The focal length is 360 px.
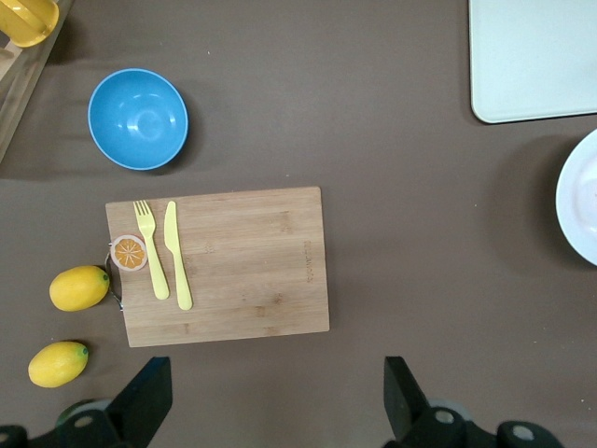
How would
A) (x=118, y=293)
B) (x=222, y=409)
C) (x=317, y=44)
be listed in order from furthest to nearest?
1. (x=222, y=409)
2. (x=118, y=293)
3. (x=317, y=44)

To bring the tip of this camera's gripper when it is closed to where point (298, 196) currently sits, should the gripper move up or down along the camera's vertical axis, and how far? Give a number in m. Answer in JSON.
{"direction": "up", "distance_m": 0.111}

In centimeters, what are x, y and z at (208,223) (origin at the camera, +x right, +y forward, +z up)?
(-14.4, 56.2, 0.7)

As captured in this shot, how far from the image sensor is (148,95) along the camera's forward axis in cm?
52.3

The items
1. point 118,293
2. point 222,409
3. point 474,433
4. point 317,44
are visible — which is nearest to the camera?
point 474,433

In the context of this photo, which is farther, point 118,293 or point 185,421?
point 185,421

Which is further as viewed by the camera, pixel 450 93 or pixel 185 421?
pixel 185 421

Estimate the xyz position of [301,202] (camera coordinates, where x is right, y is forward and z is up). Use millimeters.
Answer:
(0, 563, 40)

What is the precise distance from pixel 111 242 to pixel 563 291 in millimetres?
755

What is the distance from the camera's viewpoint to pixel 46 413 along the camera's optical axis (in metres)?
0.614

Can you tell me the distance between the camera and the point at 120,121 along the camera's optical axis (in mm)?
525

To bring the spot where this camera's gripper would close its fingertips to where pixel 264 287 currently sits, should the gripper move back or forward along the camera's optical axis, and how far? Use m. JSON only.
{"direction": "forward", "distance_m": 0.418}

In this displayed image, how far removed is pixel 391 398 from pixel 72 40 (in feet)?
2.082

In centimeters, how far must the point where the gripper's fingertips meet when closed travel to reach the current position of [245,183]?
42.9

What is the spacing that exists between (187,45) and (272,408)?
605mm

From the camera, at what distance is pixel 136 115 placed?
532mm

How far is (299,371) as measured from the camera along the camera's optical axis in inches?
24.35

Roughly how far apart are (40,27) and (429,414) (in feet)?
1.949

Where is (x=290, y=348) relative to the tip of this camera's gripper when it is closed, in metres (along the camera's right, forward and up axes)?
(-0.008, 0.447, -0.142)

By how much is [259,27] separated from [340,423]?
2.178ft

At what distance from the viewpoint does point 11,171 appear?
550 mm

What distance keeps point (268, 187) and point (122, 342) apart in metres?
0.355

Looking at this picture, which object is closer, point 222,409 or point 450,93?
point 450,93

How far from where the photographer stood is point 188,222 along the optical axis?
56.0 centimetres

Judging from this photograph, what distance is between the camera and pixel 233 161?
0.560m

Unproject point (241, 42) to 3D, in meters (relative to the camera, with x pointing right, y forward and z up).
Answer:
(-0.090, 0.534, 0.275)

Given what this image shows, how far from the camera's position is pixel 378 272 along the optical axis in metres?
0.596
